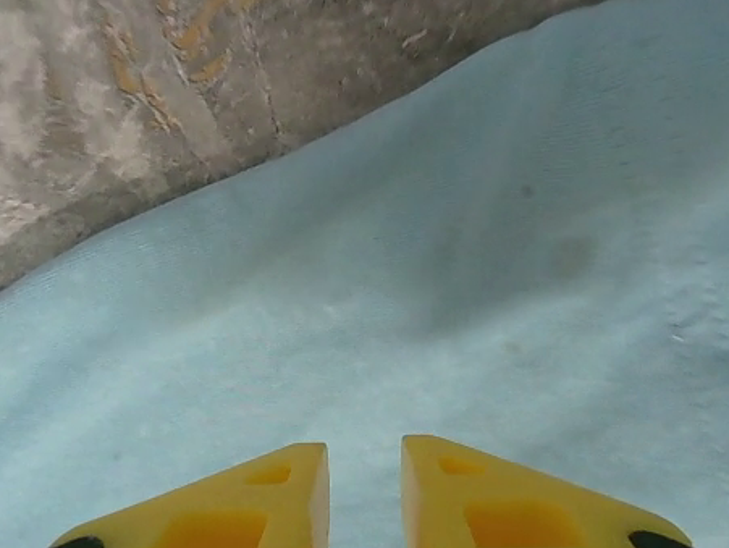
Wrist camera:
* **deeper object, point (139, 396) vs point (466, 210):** point (139, 396)
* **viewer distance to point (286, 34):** 9.7 centimetres
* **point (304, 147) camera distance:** 10.5 centimetres
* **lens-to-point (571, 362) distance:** 11.9 centimetres
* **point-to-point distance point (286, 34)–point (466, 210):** 4.1 centimetres
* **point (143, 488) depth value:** 14.6 centimetres
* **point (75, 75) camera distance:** 10.4 centimetres
